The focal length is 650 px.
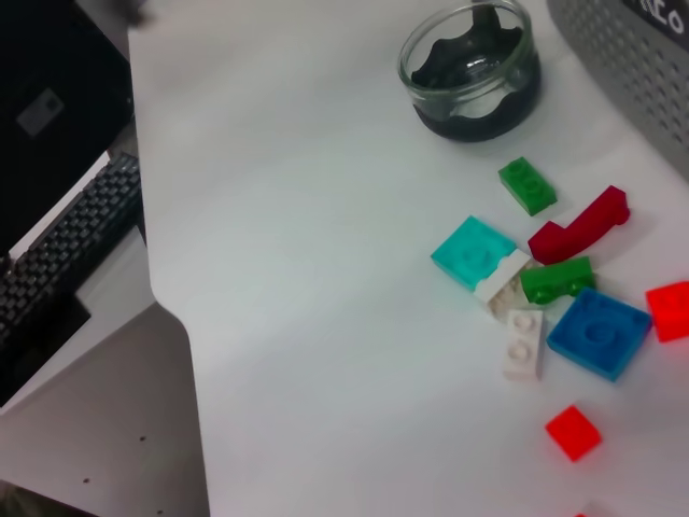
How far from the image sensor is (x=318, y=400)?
342 mm

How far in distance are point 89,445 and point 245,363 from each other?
0.60 meters

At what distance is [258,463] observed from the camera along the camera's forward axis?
1.104 feet

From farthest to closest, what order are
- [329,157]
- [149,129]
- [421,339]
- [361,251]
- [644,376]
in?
[149,129], [329,157], [361,251], [421,339], [644,376]

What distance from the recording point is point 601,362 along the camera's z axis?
10.97 inches

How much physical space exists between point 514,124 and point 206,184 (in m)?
0.23

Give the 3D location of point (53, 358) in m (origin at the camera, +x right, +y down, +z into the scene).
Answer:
(-0.355, 0.114, 0.786)

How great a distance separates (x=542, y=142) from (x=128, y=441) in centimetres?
74.6

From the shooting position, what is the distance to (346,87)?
477 millimetres

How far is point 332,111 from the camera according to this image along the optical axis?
469mm

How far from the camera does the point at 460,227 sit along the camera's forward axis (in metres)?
0.35

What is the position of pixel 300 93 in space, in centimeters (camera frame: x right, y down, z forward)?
(-3.8, -12.9, 49.8)

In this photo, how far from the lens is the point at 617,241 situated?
318 millimetres

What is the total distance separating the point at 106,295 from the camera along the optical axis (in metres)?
0.80

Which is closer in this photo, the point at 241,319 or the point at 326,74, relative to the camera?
the point at 241,319

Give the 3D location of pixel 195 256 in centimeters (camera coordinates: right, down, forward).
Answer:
(-10.7, -0.4, 45.0)

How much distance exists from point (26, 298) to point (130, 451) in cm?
26.1

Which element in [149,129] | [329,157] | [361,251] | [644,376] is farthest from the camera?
[149,129]

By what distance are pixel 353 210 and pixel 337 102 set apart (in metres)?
0.11

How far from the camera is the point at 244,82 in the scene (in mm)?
540

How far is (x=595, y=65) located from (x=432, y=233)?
12.4cm

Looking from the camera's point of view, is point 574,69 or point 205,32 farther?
point 205,32
